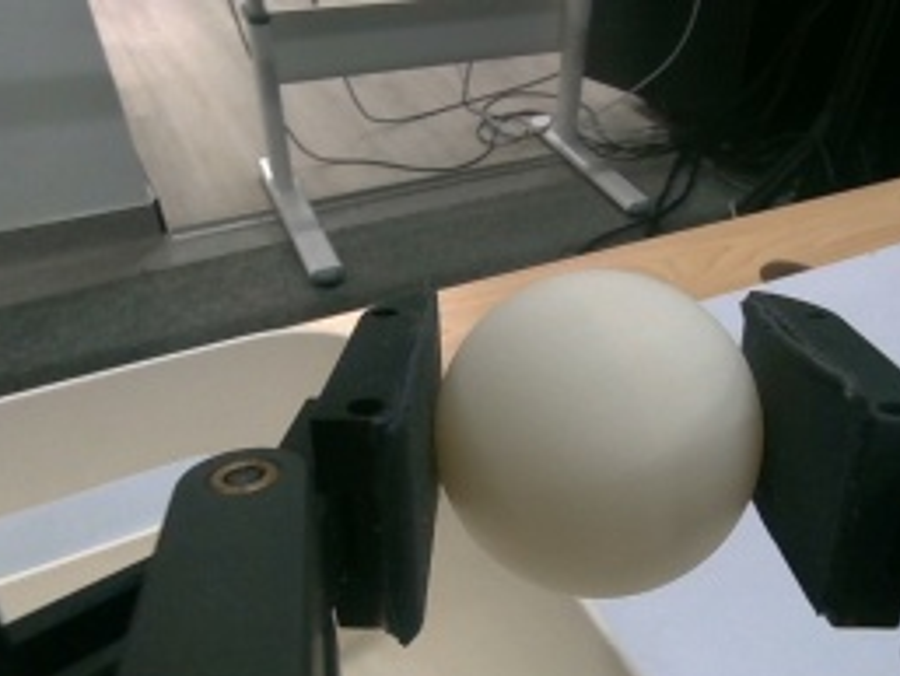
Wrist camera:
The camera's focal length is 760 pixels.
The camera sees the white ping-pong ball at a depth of 97 mm.
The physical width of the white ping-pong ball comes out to 45 mm.
